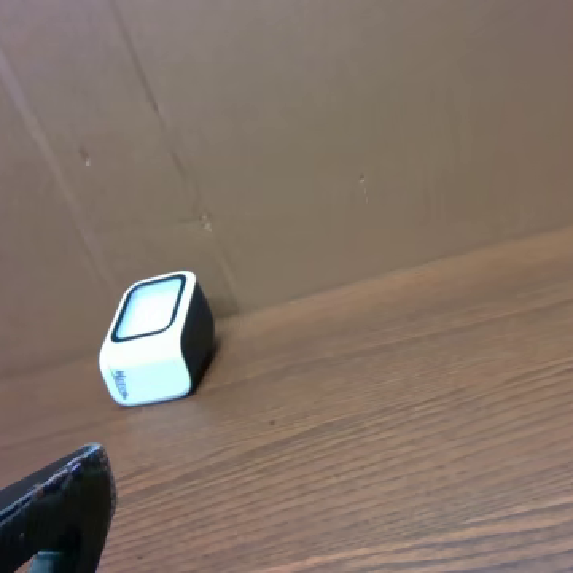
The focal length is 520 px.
| the white barcode scanner seen at <158, 344> left or right of hand | left |
| axial distance tip to the white barcode scanner seen at <158, 344> (inches) | 14 |
